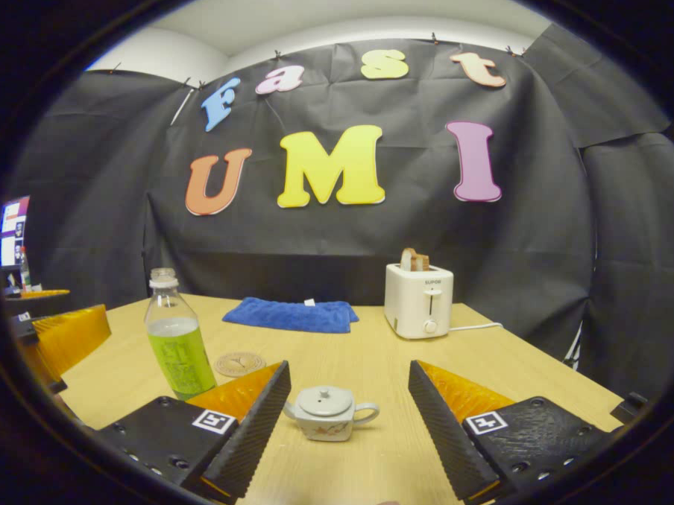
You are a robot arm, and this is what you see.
From where this photo was taken, how far away is the spot at (357, 91)? 72.0cm
What's the camera depth reading for the spot at (284, 307)? 64.4cm
Depth reading at the small teapot seen at (327, 412)? 16.5cm
How far off is the spot at (393, 222) from whoever took this picture? 67.7cm
Camera distance of the spot at (254, 234)? 77.4cm
Depth reading at the spot at (405, 317)? 46.6cm
What distance separates the small teapot seen at (327, 412) from the spot at (393, 222)? 60.1cm
